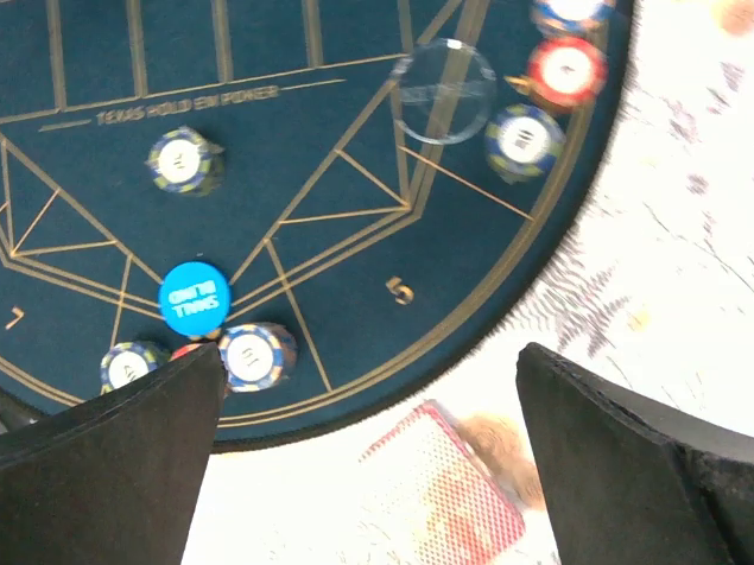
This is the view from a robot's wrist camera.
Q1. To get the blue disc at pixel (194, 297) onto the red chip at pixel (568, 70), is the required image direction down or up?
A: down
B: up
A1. B

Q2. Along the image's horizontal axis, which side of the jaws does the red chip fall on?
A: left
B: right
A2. B

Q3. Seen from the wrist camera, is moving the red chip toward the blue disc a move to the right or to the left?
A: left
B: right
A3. A

